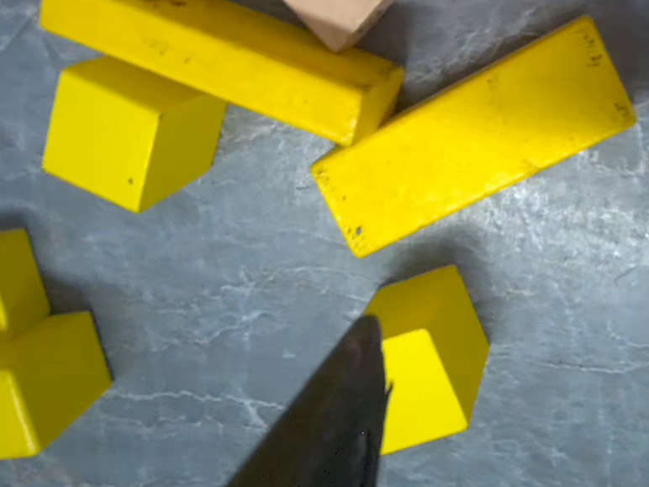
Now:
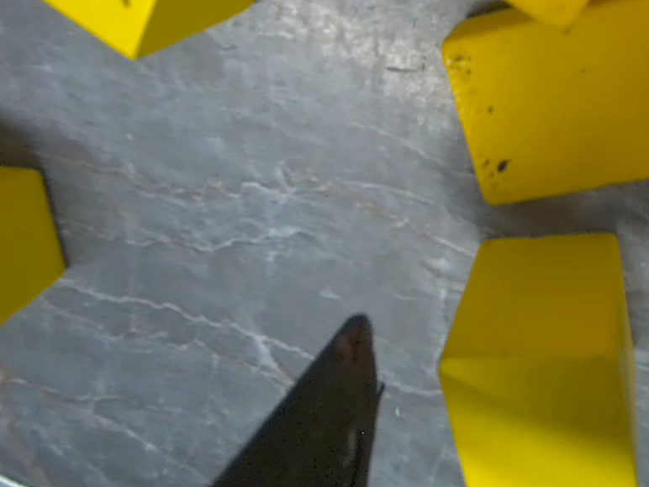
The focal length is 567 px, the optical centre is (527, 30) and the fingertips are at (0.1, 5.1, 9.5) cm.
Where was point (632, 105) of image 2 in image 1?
[419, 176]
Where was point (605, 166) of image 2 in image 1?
[416, 216]
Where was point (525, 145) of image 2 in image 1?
[368, 215]
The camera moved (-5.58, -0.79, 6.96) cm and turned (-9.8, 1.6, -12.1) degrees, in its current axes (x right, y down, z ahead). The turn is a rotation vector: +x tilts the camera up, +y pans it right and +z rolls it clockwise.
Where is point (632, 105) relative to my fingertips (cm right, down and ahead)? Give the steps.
Same point in image 1: (419, 176)
Lens distortion: small
Corrected for the turn = (419, 176) rotated by (9.8, -1.6, 12.1) degrees = (388, 51)
Shift in x = 388 − 632 = -244 px
Pixels from centre = 388 − 527 = -139 px
Depth = (focal length × move right − pixels from centre × move ahead) / shift = (567 × (-5.58) − (-139) × 6.96) / (-244) = (-3163.86 − (-967.44)) / (-244) = -2196.42 / (-244) = 9.0 cm
Right of the camera = (x − centre x) × depth / focal length = (632 − 527) × 9.0 / 567 = 1.7 cm
Down from the camera = (y − centre y) × depth / focal length = (105 − 30) × 9.0 / 567 = 1.2 cm
From the fingertips = (right, down, depth) − fingertips = (1.7, 1.2, 9.0) − (0.1, 5.1, 9.5) = (1.6, -3.9, -0.5) cm
Would the fingertips close on that exact spot? no
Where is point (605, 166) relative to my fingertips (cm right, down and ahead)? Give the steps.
Same point in image 1: (416, 216)
Lens distortion: small
Corrected for the turn = (416, 216) rotated by (9.8, -1.6, 12.1) degrees = (378, 87)
Shift in x = 378 − 605 = -227 px
Pixels from centre = 378 − 527 = -149 px
Depth = (focal length × move right − pixels from centre × move ahead) / shift = (567 × (-5.58) − (-149) × 6.96) / (-227) = (-3163.86 − (-1037.04)) / (-227) = -2126.82 / (-227) = 9.4 cm
Right of the camera = (x − centre x) × depth / focal length = (605 − 527) × 9.4 / 567 = 1.3 cm
Down from the camera = (y − centre y) × depth / focal length = (166 − 30) × 9.4 / 567 = 2.3 cm
From the fingertips = (right, down, depth) − fingertips = (1.3, 2.3, 9.4) − (0.1, 5.1, 9.5) = (1.2, -2.8, -0.1) cm
Would the fingertips close on that exact spot? no
